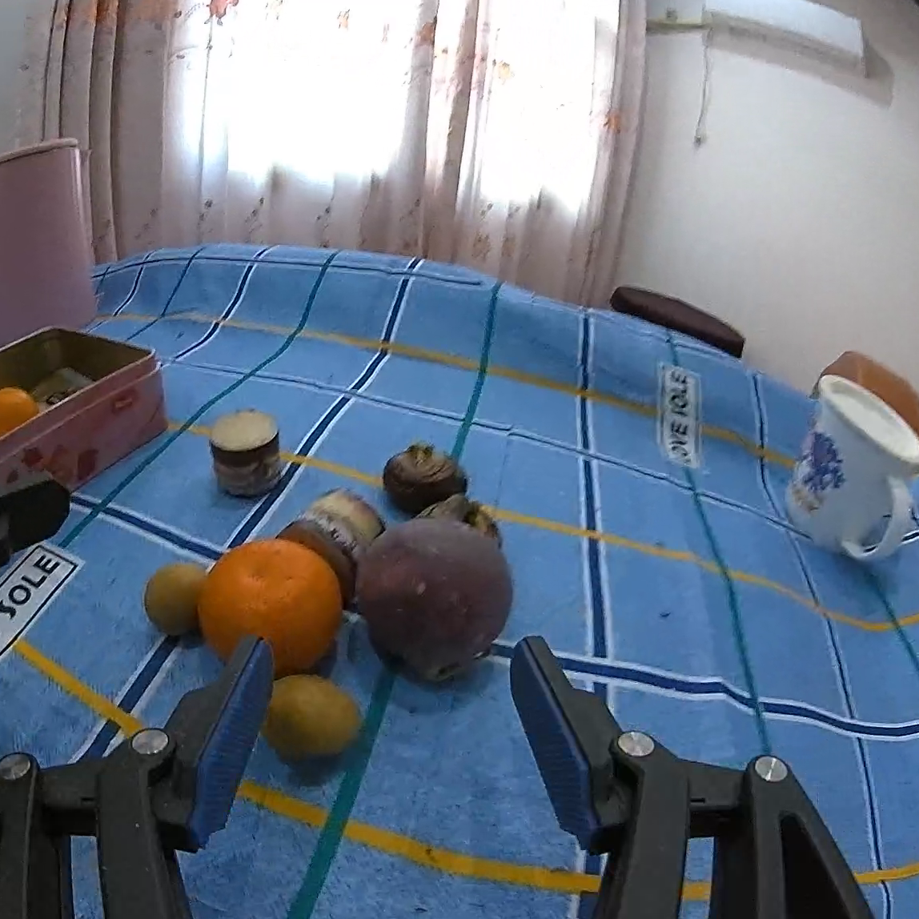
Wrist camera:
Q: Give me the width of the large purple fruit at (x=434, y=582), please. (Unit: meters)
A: 0.048
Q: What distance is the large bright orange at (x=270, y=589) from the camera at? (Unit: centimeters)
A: 14.3
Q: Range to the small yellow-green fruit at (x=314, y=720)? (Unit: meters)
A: 0.126
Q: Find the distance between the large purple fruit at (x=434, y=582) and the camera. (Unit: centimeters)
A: 13.9
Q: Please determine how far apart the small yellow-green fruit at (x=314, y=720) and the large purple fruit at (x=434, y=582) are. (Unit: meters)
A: 0.052
